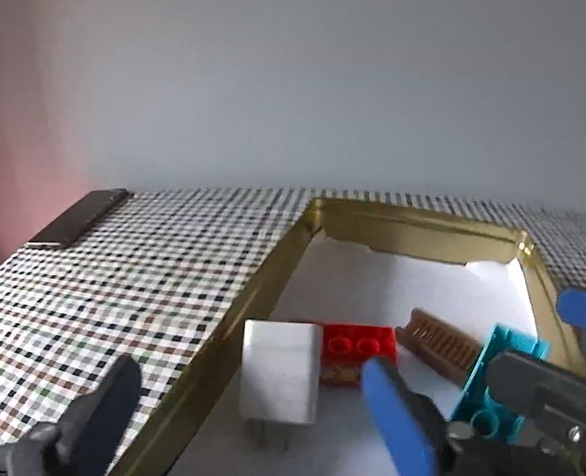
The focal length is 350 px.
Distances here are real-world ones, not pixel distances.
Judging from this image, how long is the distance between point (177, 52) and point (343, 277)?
0.360m

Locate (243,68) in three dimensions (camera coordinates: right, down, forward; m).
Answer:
(-0.058, -0.218, 0.404)

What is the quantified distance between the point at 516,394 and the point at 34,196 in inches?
28.42

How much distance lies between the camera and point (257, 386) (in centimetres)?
14.6

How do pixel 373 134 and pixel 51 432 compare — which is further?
pixel 373 134

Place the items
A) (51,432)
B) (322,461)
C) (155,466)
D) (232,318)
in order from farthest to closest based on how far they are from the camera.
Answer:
(232,318) > (322,461) > (155,466) > (51,432)

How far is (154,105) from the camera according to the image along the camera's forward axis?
1.428ft

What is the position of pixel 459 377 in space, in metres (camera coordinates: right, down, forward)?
(0.098, 0.076, 0.172)

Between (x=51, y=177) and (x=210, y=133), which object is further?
(x=51, y=177)

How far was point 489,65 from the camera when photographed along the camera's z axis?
358mm

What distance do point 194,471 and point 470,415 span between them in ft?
0.408

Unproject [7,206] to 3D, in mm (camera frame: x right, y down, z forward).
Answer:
(-583, -81, 540)

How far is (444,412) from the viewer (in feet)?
0.523

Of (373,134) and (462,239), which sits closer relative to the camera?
(462,239)

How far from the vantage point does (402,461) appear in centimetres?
7.0

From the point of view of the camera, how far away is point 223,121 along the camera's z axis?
44.1 centimetres

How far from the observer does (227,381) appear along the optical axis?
0.574 ft

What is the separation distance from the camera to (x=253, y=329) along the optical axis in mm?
159

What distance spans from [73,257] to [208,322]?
192 mm

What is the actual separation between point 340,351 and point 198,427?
0.084 metres

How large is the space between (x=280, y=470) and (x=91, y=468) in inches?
3.97

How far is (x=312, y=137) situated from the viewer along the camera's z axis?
0.439 metres

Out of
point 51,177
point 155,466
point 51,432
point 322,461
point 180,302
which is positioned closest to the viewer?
point 51,432
